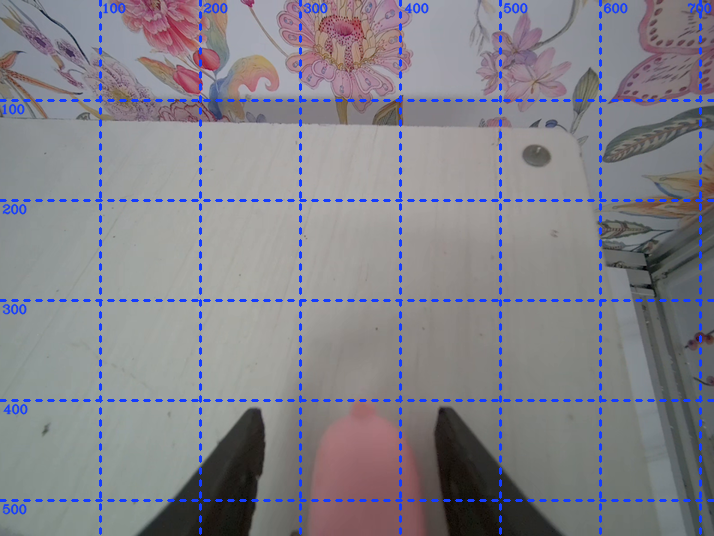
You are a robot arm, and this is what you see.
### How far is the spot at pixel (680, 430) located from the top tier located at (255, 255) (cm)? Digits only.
57.3

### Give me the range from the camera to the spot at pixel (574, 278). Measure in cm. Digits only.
12.0

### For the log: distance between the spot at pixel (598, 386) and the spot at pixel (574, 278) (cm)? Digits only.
3.7

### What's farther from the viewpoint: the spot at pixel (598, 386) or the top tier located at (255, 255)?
top tier located at (255, 255)

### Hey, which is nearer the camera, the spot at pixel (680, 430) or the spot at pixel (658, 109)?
spot at pixel (658, 109)

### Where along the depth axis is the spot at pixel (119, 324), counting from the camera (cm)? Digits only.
13.4

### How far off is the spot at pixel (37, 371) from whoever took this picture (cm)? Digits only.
12.9

